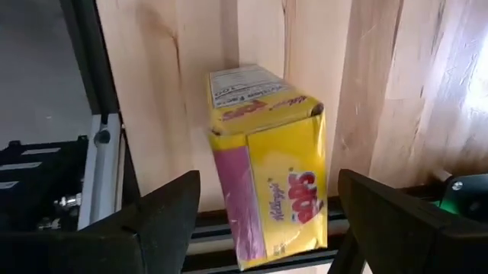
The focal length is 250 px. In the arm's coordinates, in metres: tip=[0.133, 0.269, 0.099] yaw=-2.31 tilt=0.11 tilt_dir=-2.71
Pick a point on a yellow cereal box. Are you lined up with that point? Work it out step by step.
Yellow cereal box: pixel (267, 164)
Where the gripper would land: (273, 179)
Error right in the picture ≈ -0.006 m
Error up in the picture ≈ 0.016 m
Picture right, in the arm's axes = (cos(yaw), sin(yaw)) = (cos(-2.31), sin(-2.31)) = (-0.674, -0.739)
Picture up, in the arm's axes = (-sin(yaw), cos(yaw)) = (0.739, -0.674)
Move = error right × picture right + error up × picture up = -0.006 × (-0.674, -0.739) + 0.016 × (0.739, -0.674) = (0.016, -0.006) m
Target = tip + move = (0.133, 0.269) + (0.016, -0.006) = (0.149, 0.263) m
Length of the move = √(0.016² + (-0.006)²) = 0.017 m
Lined up (within 0.02 m)? 0.017 < 0.02, so yes
